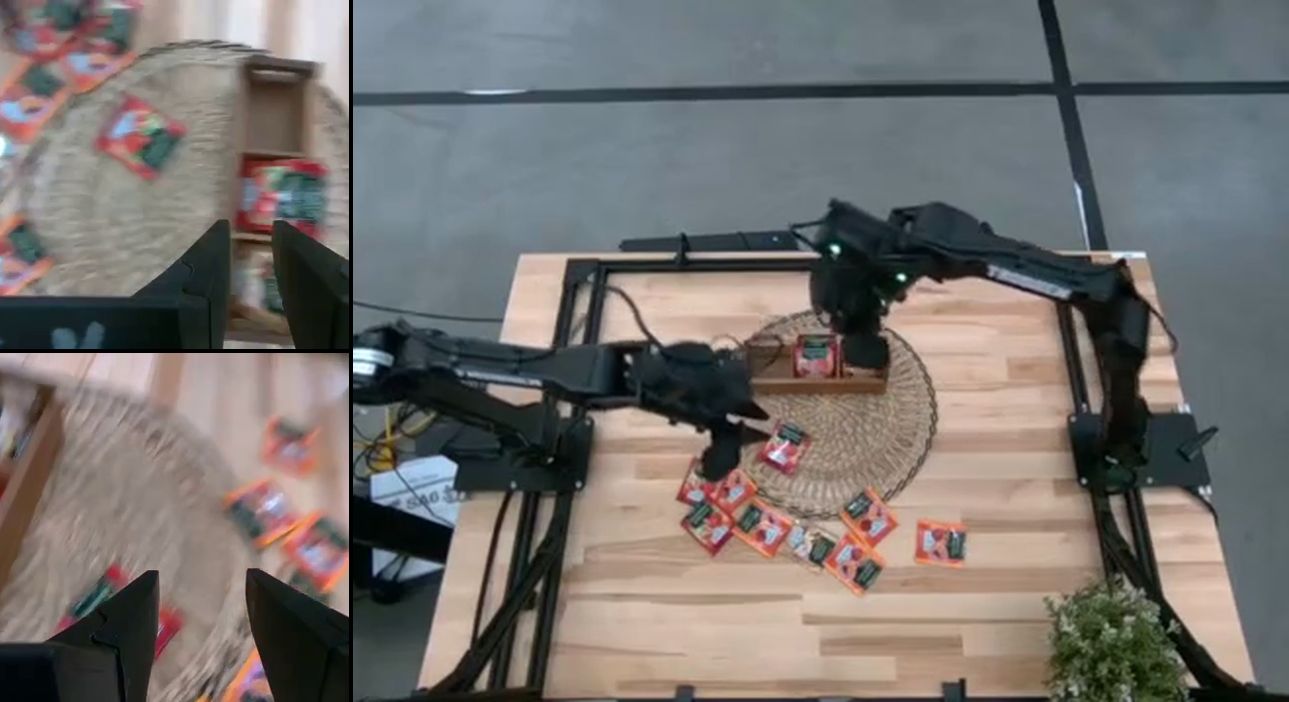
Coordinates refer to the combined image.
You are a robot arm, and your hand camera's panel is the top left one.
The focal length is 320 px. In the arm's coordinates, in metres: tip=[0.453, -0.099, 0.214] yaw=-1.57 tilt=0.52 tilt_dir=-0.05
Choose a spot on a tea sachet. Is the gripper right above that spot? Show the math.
Tea sachet: pixel (283, 197)
Where the gripper would land: (225, 227)
Error right in the picture ~ 0.051 m
Error up in the picture ~ 0.028 m
Picture right, in the arm's axes = (cos(yaw), sin(yaw)) = (cos(-1.57), sin(-1.57)) = (0.001, -1.000)
Picture up, in the arm's axes = (-sin(yaw), cos(yaw)) = (1.000, 0.001)
Move = error right * picture right + error up * picture up = 0.051 * (0.001, -1.000) + 0.028 * (1.000, 0.001) = (0.028, -0.051) m
Goal = tip + move = (0.453, -0.099) + (0.028, -0.051) = (0.481, -0.150) m
Distance to move = sqrt(0.028**2 + (-0.051)**2) = 0.058 m
Lined up (within 0.02 m)? 0.058 >= 0.02, so no
